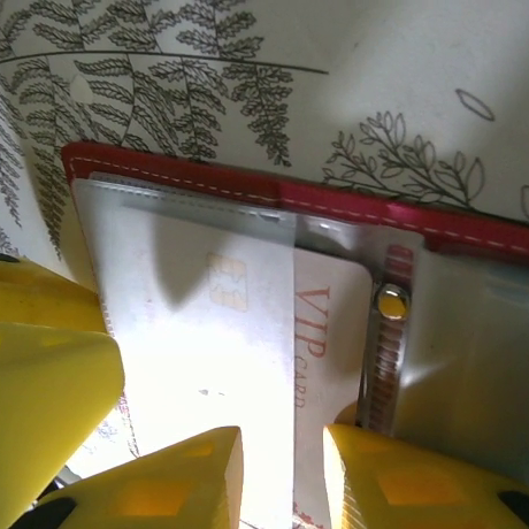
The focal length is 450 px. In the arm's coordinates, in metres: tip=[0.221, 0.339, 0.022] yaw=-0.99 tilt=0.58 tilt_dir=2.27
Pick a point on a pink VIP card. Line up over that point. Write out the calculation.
Pink VIP card: at (314, 345)
Going straight down, the gripper lands at: (303, 424)
Offset right in the image ≈ 0.003 m
Offset up in the image ≈ 0.022 m
Image right, in the arm's axes = (cos(yaw), sin(yaw)) = (cos(-0.99), sin(-0.99)) = (0.549, -0.836)
Image up, in the arm's axes = (-sin(yaw), cos(yaw)) = (0.836, 0.549)
Move = offset right · image right + offset up · image up = 0.003 · (0.549, -0.836) + 0.022 · (0.836, 0.549) = (0.020, 0.010) m
Target = tip + move = (0.221, 0.339) + (0.020, 0.010) = (0.241, 0.349) m
Distance to move = √(0.020² + 0.010²) = 0.022 m
Already lined up (within 0.02 m)? 0.022 ≥ 0.02, so no
